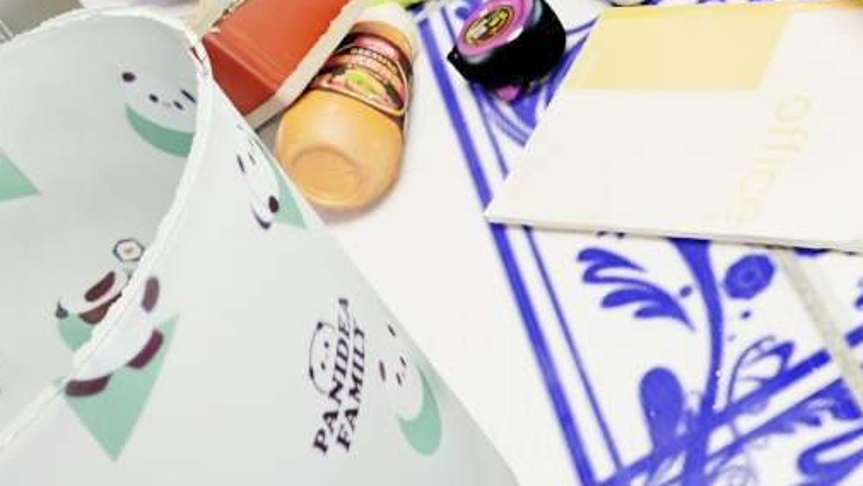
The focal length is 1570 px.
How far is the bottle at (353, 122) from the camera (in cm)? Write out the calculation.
Opposite edges: (411, 17), (288, 176)
Physical span ~ 11.2 cm
Span in the image = sqrt((411 - 288)**2 + (176 - 17)**2) = 201 px
Depth = focal length * physical span / span in the image = 1570 * 11.2 / 201 = 87.5 cm
